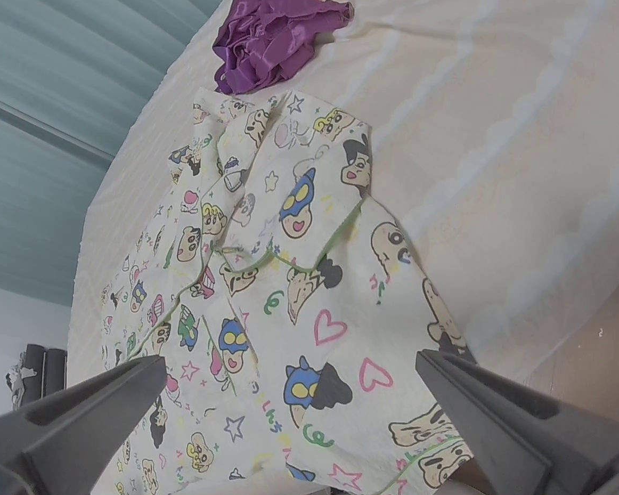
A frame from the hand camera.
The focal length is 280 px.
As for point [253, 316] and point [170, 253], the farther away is point [170, 253].
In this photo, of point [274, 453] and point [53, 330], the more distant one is point [53, 330].
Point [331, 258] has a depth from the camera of 193 mm.
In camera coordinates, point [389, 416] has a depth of 157 mm.
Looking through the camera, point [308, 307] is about 191 mm away.
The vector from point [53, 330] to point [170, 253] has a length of 2479 mm.
